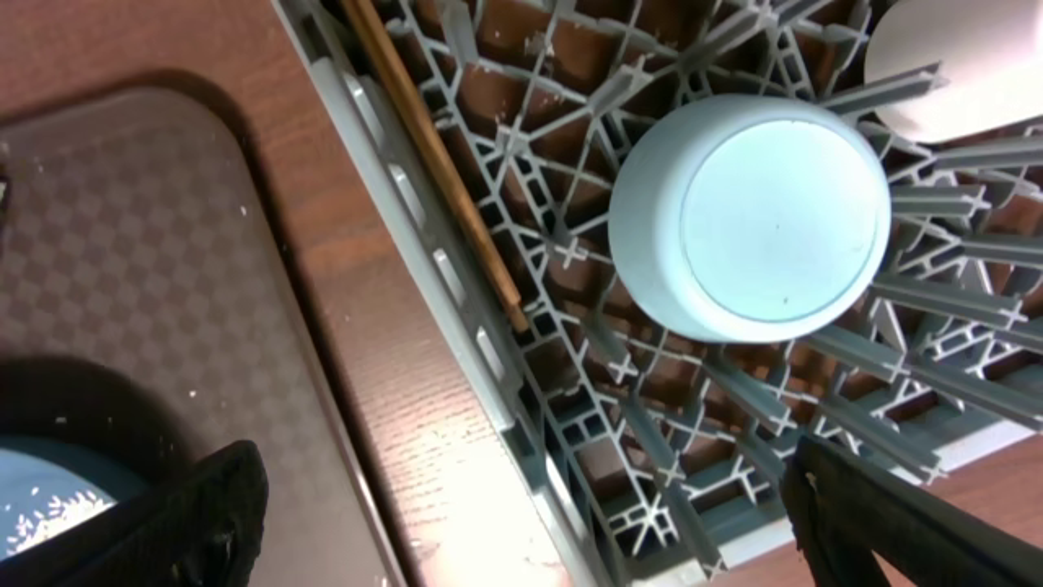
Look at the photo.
Say someone nudges the light-blue bowl at pixel (753,216) straight toward the middle of the picture. Would it slide left or right? -> left
If I push the light-blue bowl at pixel (753,216) from its left side, will it move toward the centre or away from the centre of the photo? -> away from the centre
